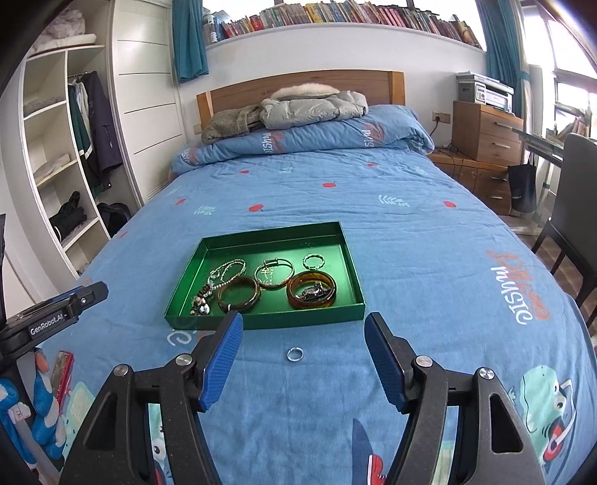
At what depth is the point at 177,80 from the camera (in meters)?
1.263

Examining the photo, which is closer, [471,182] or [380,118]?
[380,118]

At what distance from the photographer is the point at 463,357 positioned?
228 mm

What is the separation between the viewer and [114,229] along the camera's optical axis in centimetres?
113.0

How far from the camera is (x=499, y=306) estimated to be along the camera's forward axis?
0.897ft

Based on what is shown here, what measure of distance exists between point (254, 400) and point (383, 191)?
64.1cm

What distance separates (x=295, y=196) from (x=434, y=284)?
1.542 ft

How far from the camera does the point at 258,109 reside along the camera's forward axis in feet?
3.763

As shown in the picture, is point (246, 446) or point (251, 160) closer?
point (246, 446)

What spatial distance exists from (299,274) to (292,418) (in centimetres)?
22.0

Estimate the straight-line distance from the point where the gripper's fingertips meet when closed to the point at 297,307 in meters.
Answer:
0.207

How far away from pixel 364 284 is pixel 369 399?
7.43 inches

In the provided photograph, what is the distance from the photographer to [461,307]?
11.47 inches

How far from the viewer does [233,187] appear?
0.815m

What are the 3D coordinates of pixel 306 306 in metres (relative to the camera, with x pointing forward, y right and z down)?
(0.325, 0.004, 0.074)

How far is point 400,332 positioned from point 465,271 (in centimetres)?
19.8

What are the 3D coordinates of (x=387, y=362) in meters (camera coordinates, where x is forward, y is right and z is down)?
(0.083, 0.034, 0.045)

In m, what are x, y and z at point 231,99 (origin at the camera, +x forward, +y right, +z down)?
(1.381, -0.542, -1.171)

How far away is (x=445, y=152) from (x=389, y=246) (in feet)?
4.664

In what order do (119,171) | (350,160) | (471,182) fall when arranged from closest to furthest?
(350,160), (119,171), (471,182)

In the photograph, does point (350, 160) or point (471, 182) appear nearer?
point (350, 160)

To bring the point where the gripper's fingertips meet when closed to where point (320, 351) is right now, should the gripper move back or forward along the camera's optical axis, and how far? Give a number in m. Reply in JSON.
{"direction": "forward", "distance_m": 0.144}

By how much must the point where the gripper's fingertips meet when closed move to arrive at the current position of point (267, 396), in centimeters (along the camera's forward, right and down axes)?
(10.2, -4.4, 13.0)

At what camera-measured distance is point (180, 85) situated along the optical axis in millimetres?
1322

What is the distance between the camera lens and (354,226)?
50.8 cm

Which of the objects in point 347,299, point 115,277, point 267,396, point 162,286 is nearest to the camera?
point 267,396

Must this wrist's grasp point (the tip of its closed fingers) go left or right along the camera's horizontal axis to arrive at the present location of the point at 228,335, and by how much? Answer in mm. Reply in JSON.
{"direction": "left", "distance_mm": 35}
